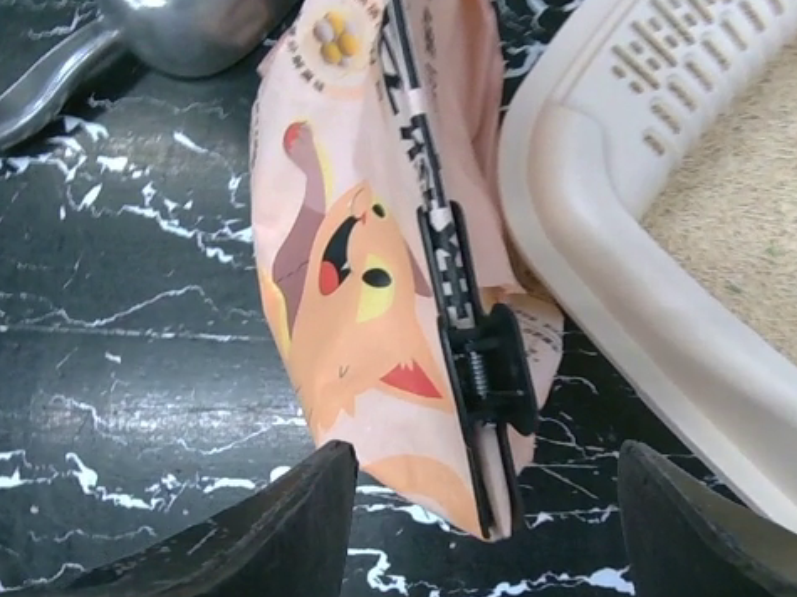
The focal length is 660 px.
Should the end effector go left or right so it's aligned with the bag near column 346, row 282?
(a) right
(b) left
b
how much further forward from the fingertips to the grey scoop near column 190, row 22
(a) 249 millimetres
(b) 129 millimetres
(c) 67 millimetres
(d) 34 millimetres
a
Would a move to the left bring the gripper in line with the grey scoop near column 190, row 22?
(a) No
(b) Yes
b
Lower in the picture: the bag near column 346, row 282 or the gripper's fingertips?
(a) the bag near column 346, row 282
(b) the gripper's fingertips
b
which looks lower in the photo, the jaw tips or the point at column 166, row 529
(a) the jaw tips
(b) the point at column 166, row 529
b
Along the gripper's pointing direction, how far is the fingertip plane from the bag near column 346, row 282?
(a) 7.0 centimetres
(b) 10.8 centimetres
b
